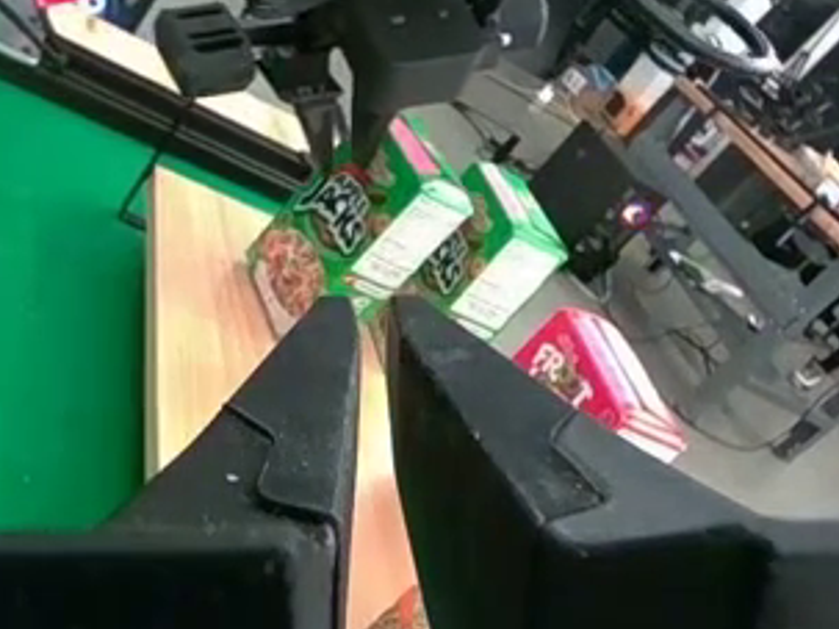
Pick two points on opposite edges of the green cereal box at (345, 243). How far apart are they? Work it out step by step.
Actual size ≈ 13.5 cm
Endpoints: (270, 319), (436, 152)
Apparent size = √((436 − 270)² + (319 − 152)²) = 235 px
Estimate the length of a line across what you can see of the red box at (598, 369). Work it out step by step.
Actual size ≈ 7.6 cm
Endpoints: (542, 328), (681, 429)
Apparent size = √((681 − 542)² + (429 − 328)²) = 172 px
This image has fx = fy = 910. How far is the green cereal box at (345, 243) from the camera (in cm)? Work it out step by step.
Distance from the camera = focal length × actual size / apparent size = 910 × 13.5 / 235 = 52.3 cm
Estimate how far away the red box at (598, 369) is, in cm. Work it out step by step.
Distance from the camera = focal length × actual size / apparent size = 910 × 7.6 / 172 = 40.2 cm
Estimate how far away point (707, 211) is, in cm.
339.7
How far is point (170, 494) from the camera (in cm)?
6.3
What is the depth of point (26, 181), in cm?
55.8
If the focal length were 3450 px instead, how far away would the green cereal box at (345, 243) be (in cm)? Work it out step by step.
Distance from the camera = focal length × actual size / apparent size = 3450 × 13.5 / 235 = 198.2 cm
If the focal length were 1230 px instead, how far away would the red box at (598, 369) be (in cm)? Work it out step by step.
Distance from the camera = focal length × actual size / apparent size = 1230 × 7.6 / 172 = 54.3 cm
